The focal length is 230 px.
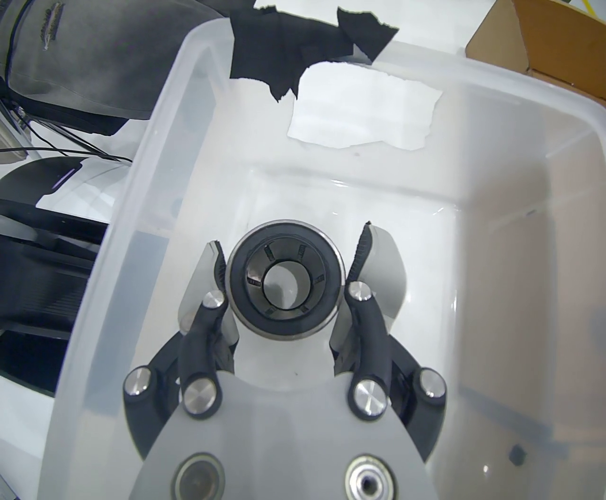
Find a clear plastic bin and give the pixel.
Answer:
(156, 123)

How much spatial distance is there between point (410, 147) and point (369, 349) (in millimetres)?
119

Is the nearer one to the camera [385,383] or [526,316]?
[385,383]

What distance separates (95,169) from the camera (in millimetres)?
444

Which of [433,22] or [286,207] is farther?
[433,22]

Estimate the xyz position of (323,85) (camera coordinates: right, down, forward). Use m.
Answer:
(0.012, -0.075, 0.107)

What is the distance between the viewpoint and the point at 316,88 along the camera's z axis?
10.9 centimetres

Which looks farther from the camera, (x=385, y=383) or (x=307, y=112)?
(x=307, y=112)

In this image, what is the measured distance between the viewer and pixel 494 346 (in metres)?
0.125

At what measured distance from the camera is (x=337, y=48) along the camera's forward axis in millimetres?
90

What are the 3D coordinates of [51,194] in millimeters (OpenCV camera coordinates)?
(-478, -88, 408)

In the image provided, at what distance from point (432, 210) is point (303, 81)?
13.7 cm

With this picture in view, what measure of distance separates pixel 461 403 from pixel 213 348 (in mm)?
166

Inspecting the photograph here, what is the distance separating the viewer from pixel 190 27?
278 mm

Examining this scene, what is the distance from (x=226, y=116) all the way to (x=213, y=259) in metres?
0.085

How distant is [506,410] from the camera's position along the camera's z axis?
10.7 cm

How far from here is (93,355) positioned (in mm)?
63

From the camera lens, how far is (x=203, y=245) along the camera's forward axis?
168 mm
